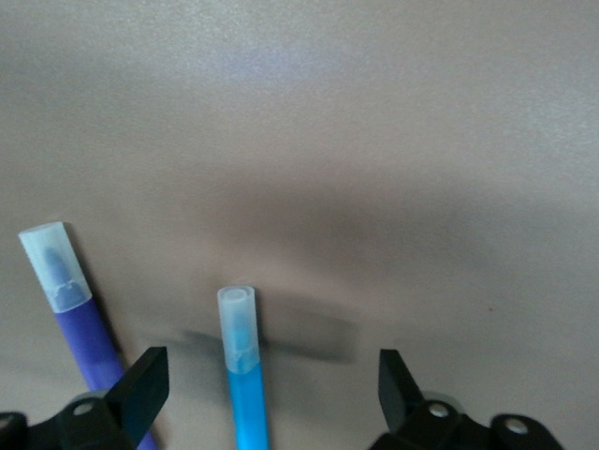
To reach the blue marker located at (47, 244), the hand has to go left.
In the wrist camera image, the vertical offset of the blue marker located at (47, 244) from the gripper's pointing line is 5.4 cm up.
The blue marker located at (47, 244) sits 14.6 cm from the camera.
